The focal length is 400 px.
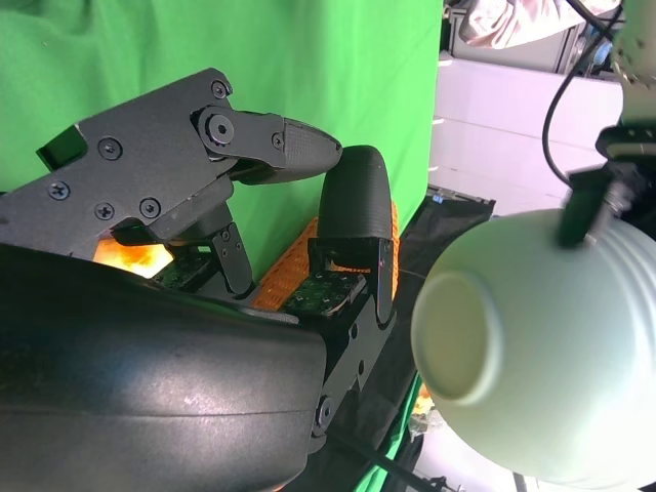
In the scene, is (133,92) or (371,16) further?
(371,16)

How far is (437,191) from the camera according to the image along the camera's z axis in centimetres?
135.4

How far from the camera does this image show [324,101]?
1.315ft

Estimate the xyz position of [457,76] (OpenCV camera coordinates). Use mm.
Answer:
(752, -1028, 2410)

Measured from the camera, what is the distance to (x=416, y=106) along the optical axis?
2.023 ft

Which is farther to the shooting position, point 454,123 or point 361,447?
point 454,123

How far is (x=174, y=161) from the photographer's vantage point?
0.097 meters

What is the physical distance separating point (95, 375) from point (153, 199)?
0.149 ft

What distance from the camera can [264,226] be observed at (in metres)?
0.385

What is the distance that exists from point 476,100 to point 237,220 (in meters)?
2.469

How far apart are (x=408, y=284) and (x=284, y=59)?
884 mm

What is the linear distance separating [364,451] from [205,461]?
87.4 centimetres

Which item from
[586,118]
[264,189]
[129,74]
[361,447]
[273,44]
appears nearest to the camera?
[129,74]

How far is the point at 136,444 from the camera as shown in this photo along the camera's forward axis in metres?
0.065

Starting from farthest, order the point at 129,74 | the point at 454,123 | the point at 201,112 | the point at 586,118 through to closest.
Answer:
the point at 454,123 > the point at 586,118 > the point at 129,74 > the point at 201,112

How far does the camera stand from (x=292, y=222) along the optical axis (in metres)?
0.427

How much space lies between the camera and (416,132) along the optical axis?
661 mm

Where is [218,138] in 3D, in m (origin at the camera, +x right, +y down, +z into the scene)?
(-0.030, -0.028, 0.104)

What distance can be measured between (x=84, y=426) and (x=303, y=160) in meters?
0.099

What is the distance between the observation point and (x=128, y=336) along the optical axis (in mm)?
65

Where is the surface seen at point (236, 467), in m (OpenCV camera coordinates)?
(-0.020, 0.046, 0.081)

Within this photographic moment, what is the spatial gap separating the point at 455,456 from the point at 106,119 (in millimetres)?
2008

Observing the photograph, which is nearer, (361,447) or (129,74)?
(129,74)
